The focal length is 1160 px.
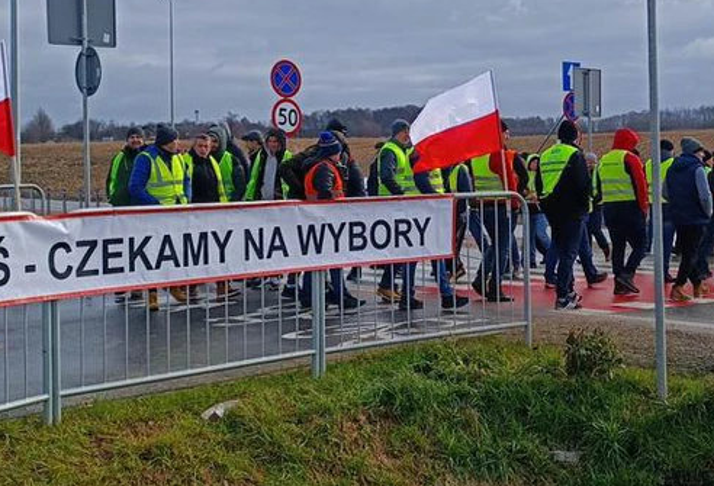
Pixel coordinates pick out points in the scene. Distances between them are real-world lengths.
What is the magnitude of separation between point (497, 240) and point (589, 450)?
3.08 m

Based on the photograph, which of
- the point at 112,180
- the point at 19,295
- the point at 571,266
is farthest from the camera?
the point at 112,180

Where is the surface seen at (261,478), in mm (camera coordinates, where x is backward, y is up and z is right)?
(-6543, -1296, -519)

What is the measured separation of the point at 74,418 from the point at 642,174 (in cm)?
817

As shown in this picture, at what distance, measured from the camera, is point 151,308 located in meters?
8.64

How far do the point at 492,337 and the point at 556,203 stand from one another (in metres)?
3.92

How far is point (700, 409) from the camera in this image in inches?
281

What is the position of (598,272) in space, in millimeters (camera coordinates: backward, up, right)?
(-17376, -444, 3658)

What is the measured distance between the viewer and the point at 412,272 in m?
9.13

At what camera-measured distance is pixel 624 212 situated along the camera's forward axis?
1380 centimetres

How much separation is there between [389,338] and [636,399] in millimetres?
2019

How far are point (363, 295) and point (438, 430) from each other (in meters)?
2.16

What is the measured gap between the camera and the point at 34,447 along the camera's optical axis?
636cm

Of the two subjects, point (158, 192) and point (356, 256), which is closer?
point (356, 256)

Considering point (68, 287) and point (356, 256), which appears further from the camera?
point (356, 256)

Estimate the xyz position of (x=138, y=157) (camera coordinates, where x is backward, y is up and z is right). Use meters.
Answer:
(-13.37, 0.98, -2.47)

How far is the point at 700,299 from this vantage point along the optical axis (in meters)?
14.0

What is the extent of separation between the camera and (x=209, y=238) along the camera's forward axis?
24.7 feet

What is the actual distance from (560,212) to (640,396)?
550 cm

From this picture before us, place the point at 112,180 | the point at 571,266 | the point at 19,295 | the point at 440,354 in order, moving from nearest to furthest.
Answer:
the point at 19,295 → the point at 440,354 → the point at 571,266 → the point at 112,180

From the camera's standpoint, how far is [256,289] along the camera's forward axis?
8510mm

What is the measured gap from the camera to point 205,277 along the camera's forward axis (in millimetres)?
7510

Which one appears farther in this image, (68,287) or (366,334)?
(366,334)
